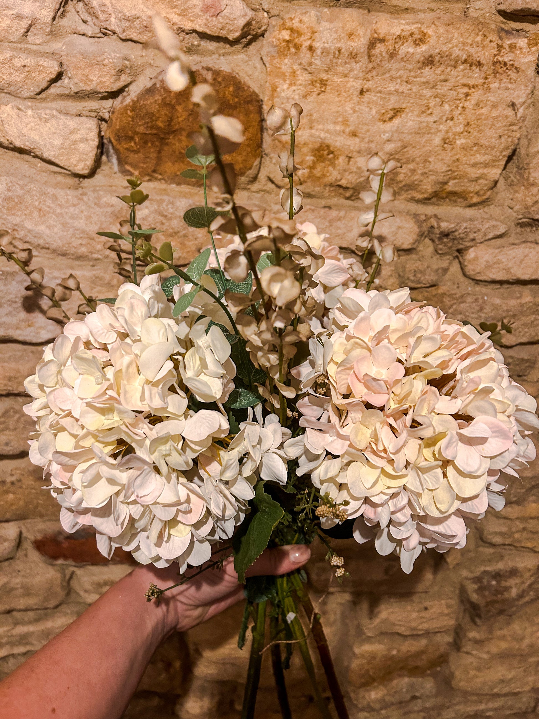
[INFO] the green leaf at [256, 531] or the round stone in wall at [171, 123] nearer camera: the green leaf
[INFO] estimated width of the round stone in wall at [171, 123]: 18.6 cm
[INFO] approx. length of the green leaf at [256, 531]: 8.7 cm
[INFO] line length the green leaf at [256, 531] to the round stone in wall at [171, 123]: 48.3 cm
